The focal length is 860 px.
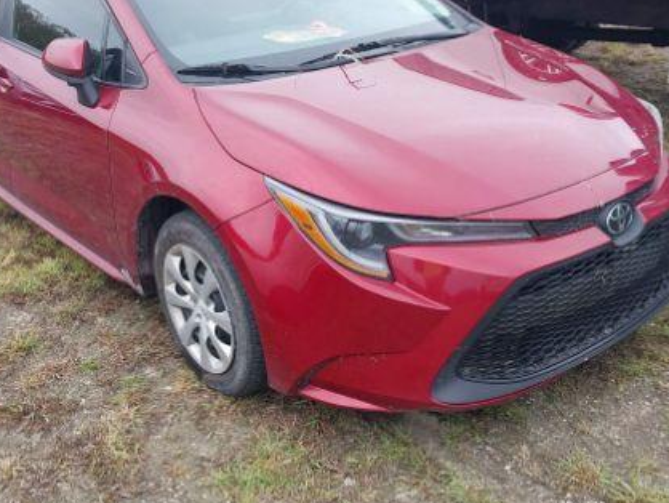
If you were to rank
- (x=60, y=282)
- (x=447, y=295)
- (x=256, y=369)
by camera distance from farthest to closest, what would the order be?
(x=60, y=282), (x=256, y=369), (x=447, y=295)

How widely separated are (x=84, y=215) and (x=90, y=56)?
674mm

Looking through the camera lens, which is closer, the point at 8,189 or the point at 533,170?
the point at 533,170

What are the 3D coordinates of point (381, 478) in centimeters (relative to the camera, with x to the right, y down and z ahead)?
(14, 69, 266)

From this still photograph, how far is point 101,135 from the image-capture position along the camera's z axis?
3.18 m

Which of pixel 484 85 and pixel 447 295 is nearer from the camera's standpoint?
pixel 447 295

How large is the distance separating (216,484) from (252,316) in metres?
0.52

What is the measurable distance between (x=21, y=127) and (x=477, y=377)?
7.79 ft

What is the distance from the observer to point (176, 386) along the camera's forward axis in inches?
123

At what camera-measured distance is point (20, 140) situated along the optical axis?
3.85m

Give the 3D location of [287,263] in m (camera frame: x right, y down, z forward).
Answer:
(-0.14, 0.03, 2.51)

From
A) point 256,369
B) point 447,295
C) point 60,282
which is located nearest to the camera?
point 447,295

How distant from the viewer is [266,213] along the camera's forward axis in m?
2.56

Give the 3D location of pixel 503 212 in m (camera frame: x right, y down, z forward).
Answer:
(0.47, -0.11, 2.44)

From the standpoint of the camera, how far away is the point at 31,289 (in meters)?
3.89

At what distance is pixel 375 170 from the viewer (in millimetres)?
2513

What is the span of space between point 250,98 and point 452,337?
3.50ft

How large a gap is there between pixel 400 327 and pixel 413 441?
551 millimetres

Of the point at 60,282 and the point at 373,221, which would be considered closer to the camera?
the point at 373,221

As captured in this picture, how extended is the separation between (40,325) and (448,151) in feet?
6.45

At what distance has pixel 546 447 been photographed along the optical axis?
2767mm

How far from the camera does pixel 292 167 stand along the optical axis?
2.56 metres

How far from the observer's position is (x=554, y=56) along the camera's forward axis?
11.7 feet
